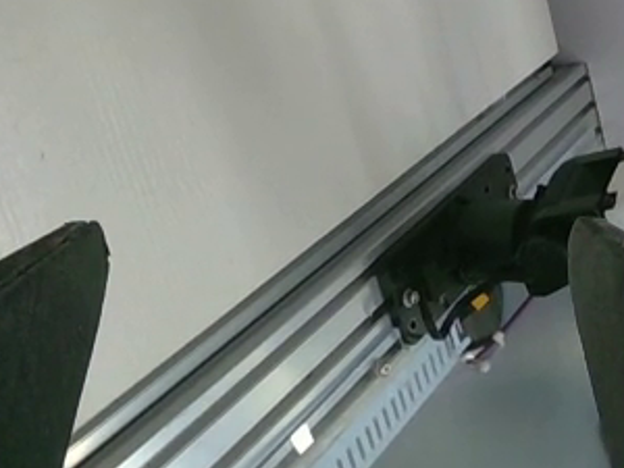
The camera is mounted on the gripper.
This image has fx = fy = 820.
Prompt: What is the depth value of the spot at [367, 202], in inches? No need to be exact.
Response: 22 in.

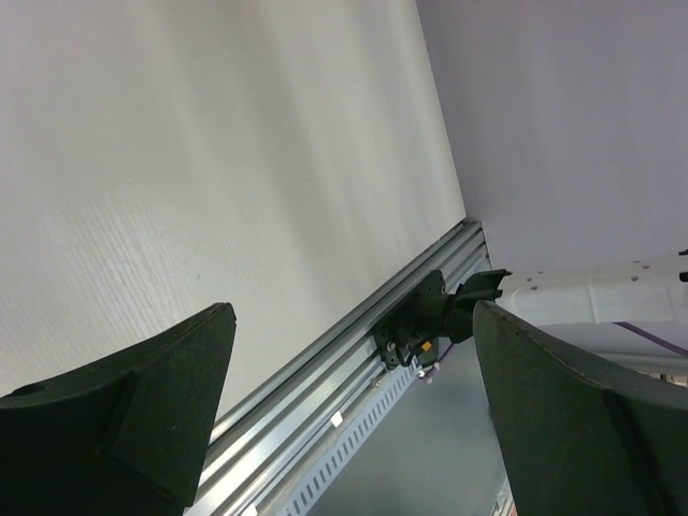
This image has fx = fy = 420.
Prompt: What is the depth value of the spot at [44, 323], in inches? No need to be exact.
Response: 11 in.

